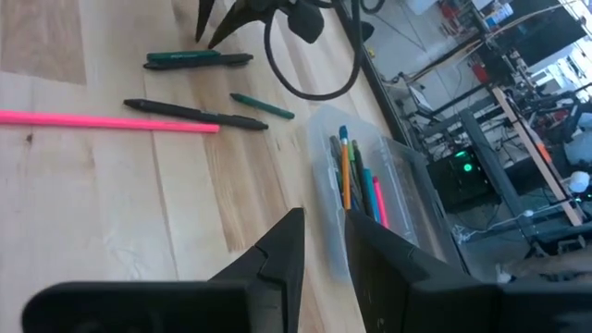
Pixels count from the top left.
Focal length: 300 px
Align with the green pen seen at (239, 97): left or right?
left
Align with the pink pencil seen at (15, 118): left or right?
left
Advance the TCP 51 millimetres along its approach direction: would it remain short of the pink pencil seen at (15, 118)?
yep
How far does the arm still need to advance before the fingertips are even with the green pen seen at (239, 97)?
around 0.239 metres
